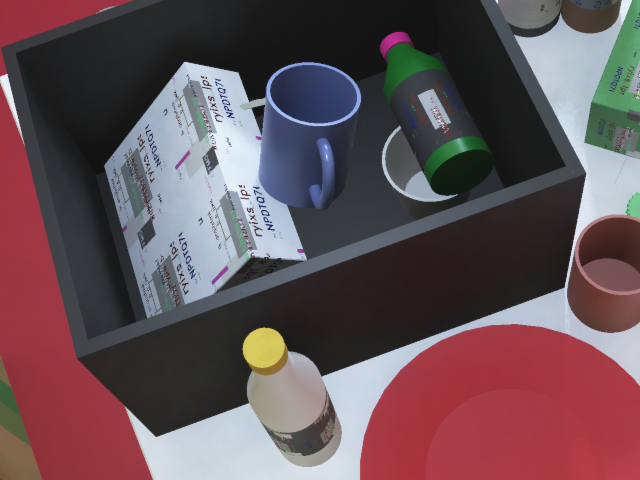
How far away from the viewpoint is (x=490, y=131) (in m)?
1.020

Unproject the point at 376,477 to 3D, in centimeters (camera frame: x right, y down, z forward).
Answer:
(4.9, 20.4, 93.2)

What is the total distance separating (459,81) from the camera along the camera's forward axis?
1078mm

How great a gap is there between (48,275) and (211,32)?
90.7cm

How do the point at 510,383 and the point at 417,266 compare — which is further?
the point at 510,383

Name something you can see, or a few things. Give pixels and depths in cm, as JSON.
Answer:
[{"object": "bottle", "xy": [434, 118], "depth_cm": 93.0}]

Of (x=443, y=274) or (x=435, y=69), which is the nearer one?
(x=443, y=274)

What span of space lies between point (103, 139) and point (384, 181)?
28.0 centimetres

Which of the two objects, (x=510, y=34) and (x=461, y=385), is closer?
(x=510, y=34)

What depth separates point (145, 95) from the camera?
1029 millimetres

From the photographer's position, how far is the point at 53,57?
3.090 ft

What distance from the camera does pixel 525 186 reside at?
80.6 cm

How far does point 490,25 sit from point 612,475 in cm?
39.1

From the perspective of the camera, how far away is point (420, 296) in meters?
0.905

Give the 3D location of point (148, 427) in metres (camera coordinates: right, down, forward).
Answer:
(-0.152, 0.167, 0.962)

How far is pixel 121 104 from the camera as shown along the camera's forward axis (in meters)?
1.029

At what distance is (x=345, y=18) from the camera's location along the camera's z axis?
1.027 meters

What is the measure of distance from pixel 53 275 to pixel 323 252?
0.860 meters
